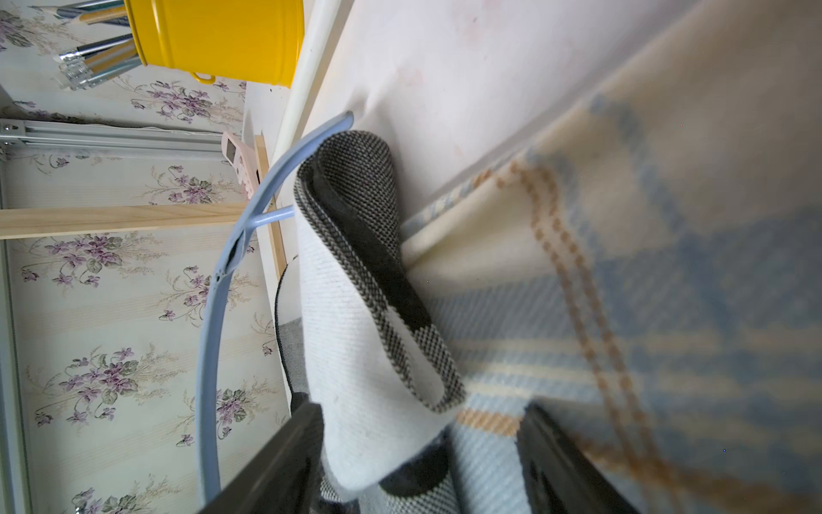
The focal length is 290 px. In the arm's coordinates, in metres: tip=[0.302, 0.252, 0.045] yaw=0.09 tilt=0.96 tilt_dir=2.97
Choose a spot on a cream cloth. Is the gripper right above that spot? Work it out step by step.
Cream cloth: at (622, 222)
Spot straight below the gripper: (438, 407)
Offset right in the picture ≈ 0.040 m
Offset up in the picture ≈ 0.064 m
Picture right, in the arm's axes = (cos(yaw), sin(yaw)) = (cos(0.09), sin(0.09)) = (0.996, 0.090)
Picture up, in the arm's axes = (-sin(yaw), cos(yaw)) = (-0.090, 0.996)
Move = offset right * picture right + offset up * picture up = 0.040 * (0.996, 0.090) + 0.064 * (-0.090, 0.996) = (0.034, 0.067) m
Target = tip + move = (0.302, 0.252) + (0.034, 0.067) = (0.336, 0.319) m
Length of the move = sqrt(0.034^2 + 0.067^2) = 0.075 m
Lined up (within 0.02 m)? 0.075 >= 0.02, so no
